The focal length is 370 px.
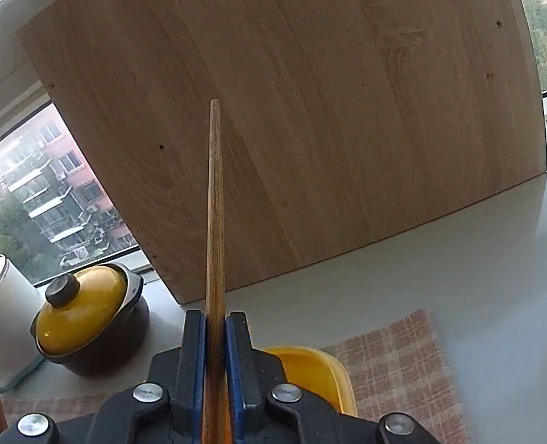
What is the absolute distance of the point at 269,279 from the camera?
1.520 feet

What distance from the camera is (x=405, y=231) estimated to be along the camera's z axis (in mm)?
439

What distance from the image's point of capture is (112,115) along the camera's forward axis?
0.353 metres

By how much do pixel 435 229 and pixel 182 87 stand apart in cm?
33.1

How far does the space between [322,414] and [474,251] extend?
1.211ft

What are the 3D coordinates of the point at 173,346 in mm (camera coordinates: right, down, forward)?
(-121, 156, 428)

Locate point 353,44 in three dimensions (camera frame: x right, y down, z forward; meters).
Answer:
(0.085, -0.174, 0.331)

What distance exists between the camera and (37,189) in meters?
0.522

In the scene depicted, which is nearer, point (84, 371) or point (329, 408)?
point (329, 408)

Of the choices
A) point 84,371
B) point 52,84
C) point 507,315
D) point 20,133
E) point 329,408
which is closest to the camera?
point 329,408

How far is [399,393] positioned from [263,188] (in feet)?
0.830

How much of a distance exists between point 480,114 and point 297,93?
0.720 ft

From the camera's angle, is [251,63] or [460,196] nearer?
[251,63]

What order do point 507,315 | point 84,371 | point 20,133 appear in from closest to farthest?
point 507,315 → point 84,371 → point 20,133

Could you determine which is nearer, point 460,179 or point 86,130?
point 86,130

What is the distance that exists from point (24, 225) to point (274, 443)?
66.5 centimetres

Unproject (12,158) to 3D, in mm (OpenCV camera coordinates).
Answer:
(-418, -106, 481)

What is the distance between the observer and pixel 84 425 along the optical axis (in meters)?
0.065

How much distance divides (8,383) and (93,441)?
1.869ft

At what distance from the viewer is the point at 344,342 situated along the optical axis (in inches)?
13.76

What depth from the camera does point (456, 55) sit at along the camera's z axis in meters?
0.335

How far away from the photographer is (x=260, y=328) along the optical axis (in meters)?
0.408

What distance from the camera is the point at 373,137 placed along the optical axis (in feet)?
1.244
